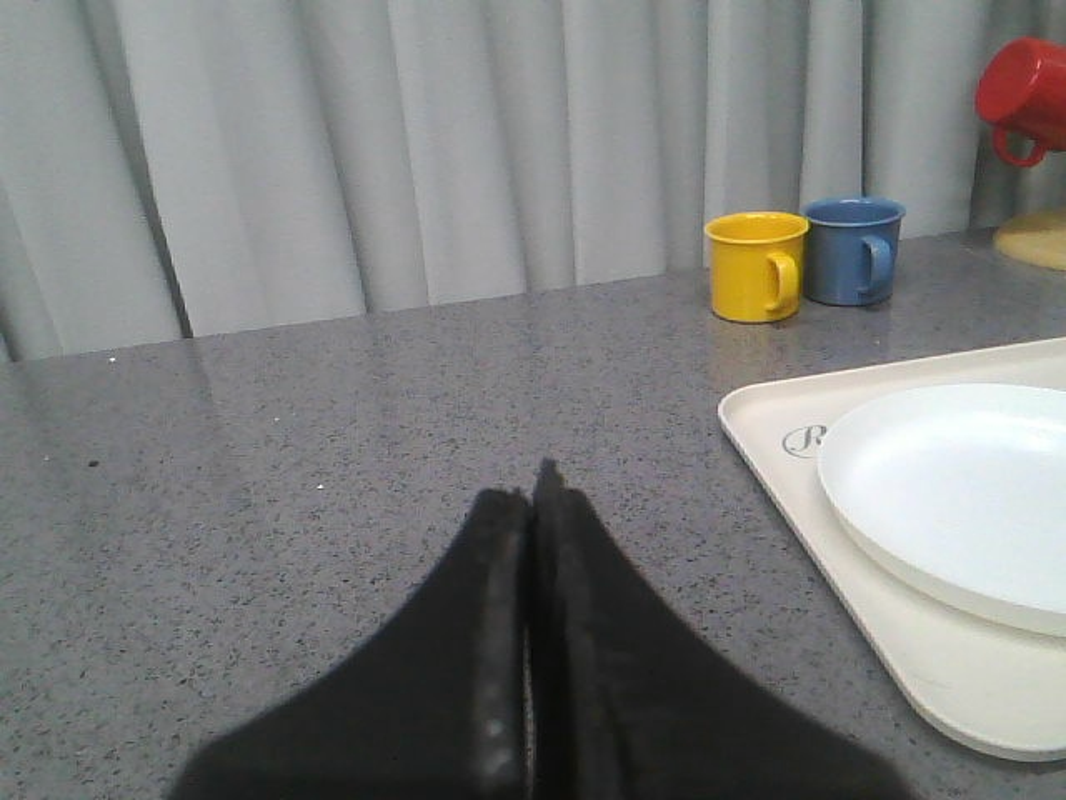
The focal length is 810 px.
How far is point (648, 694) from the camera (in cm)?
6.9
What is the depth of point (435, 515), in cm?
43.8
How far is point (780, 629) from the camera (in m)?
0.340
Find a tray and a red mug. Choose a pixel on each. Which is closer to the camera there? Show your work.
Tray: pixel (986, 682), depth ≈ 30.3 cm
Red mug: pixel (1023, 82), depth ≈ 62.6 cm
Depths: 30.3 < 62.6
Closer: tray
